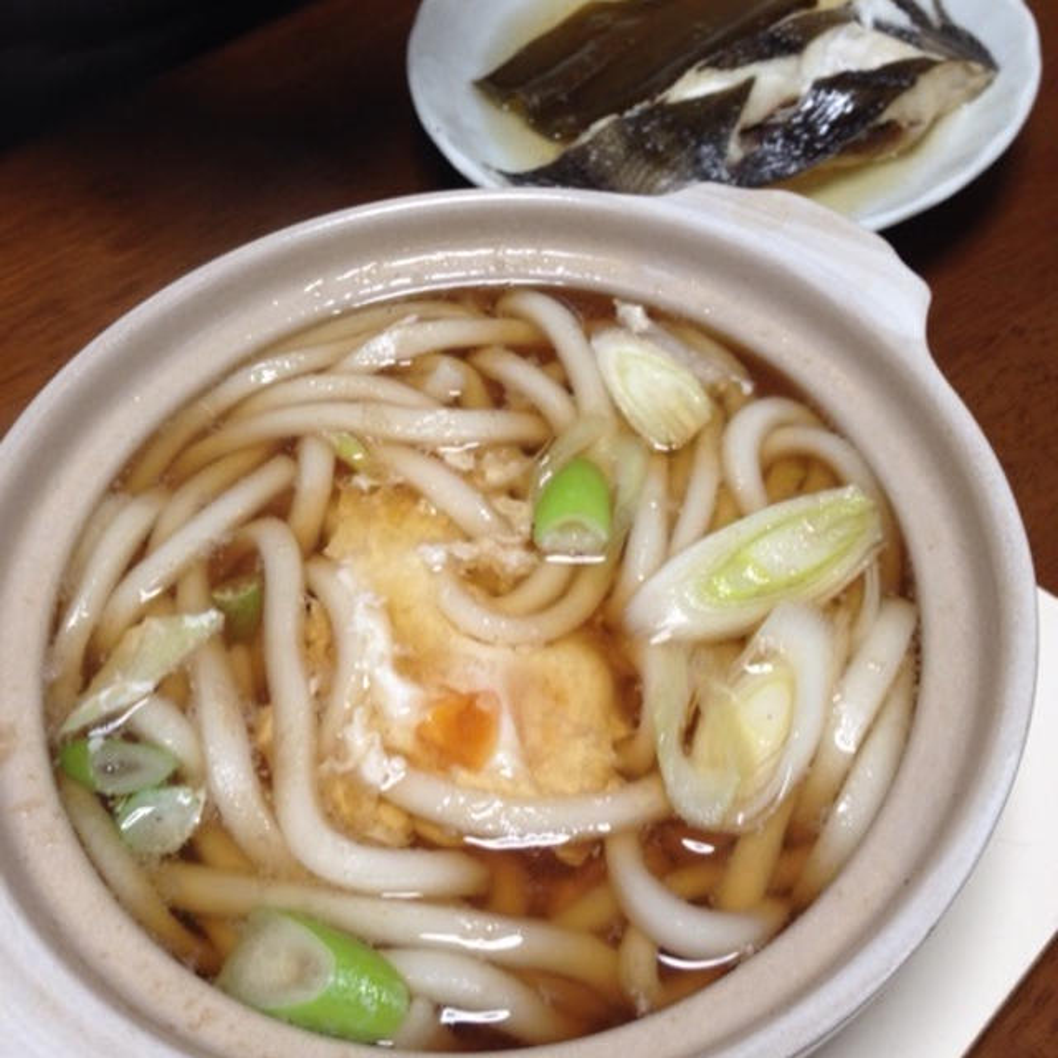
The surface at (830, 438) and the sliced green onion at (761, 566) sit about 3 cm from each other.
The Euclidean distance from the surface at (47, 528) to the thick white noodle at (399, 921) measures 10 cm.
The estimated depth of the thick white noodle at (399, 921) from the camera is 35 cm.
The camera's distance to the sliced green onion at (761, 566) comes out to 38 cm.
The scene depth at the surface at (47, 528) is 38 cm.
From where the picture was taken, the surface at (288, 321) is about 41 cm away.
The surface at (830, 438) lies at roughly 39 cm from the camera.
